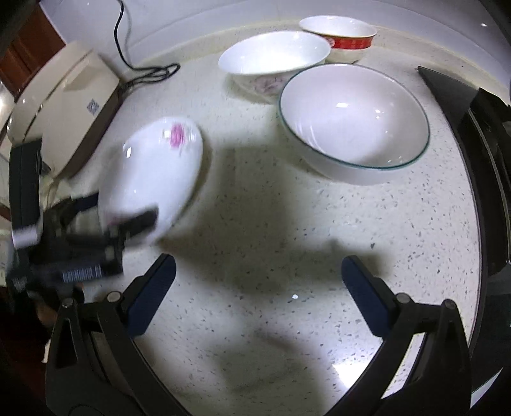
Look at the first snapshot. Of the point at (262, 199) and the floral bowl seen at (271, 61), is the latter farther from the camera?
Yep
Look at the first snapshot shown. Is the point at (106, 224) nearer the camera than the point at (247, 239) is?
Nope
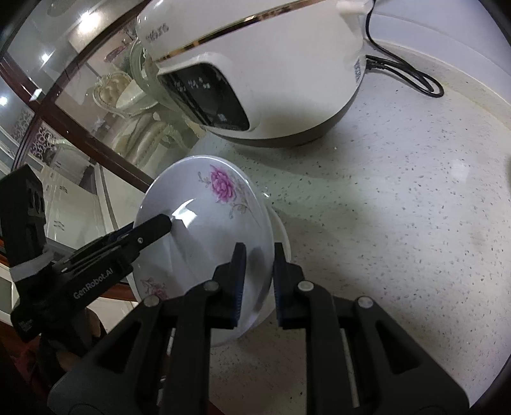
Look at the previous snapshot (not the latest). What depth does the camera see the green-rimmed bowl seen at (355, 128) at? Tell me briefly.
I'd say 15.2 centimeters.
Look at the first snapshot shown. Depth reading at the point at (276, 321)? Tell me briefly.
Maybe 11.4 centimeters.
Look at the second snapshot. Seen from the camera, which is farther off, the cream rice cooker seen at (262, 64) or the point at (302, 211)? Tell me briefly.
The more distant is the point at (302, 211).
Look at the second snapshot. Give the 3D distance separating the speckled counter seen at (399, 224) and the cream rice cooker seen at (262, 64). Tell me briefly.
It comes to 17.0 centimeters.
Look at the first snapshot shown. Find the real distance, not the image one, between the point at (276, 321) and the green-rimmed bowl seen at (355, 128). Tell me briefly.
Straight line: 16.8 centimeters.
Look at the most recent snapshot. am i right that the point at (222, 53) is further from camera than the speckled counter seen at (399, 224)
Nope
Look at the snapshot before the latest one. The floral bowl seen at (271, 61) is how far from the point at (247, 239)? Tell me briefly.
They're about 20.5 centimeters apart.
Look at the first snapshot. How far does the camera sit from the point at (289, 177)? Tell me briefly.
About 15.0 centimeters from the camera.
